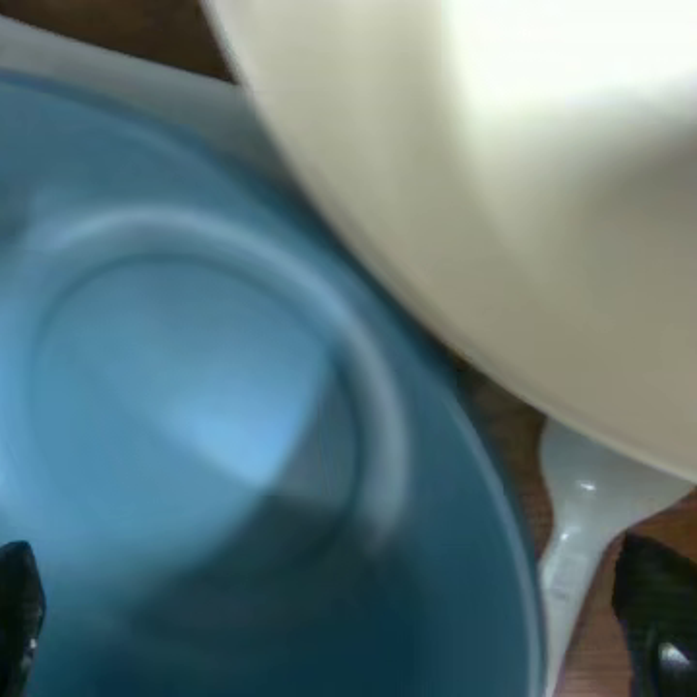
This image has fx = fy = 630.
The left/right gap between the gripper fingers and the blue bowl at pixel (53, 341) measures 0.069 meters to the left.
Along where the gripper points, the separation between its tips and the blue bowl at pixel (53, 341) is 0.078 meters.
